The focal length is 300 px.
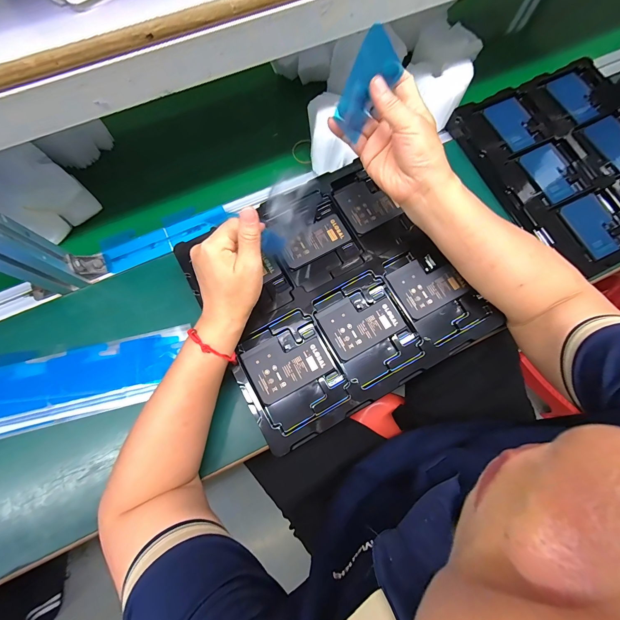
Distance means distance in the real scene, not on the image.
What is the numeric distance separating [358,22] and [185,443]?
454mm

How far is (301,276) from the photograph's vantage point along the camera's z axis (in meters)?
0.377

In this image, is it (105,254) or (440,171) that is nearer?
(440,171)

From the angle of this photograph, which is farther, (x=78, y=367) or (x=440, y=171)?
(x=78, y=367)

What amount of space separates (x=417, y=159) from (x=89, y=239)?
0.441 metres

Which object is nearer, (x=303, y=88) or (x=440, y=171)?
(x=440, y=171)

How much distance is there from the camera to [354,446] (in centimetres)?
57.4

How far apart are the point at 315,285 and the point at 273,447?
0.630 feet

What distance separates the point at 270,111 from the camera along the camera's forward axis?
1.671ft

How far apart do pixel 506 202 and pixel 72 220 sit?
0.632 meters

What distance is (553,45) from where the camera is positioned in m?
0.799

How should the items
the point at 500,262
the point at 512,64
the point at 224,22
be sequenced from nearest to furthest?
the point at 224,22, the point at 500,262, the point at 512,64

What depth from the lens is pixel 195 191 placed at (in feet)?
1.589

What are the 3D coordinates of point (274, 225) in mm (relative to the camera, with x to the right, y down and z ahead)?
(-45, -106, 385)

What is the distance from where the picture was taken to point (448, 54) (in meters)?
0.461

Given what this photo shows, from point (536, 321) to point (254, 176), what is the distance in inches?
17.15

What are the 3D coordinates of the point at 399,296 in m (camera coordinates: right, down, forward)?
(0.111, -0.015, 0.371)

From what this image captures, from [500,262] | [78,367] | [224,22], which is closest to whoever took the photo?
[224,22]

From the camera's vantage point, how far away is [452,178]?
0.309m

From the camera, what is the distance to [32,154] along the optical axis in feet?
1.313

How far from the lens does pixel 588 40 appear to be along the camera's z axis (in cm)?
73.1

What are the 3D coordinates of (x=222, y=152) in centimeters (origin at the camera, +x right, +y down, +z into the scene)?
(-14.6, -25.9, 50.5)

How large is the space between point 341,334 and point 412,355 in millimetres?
86
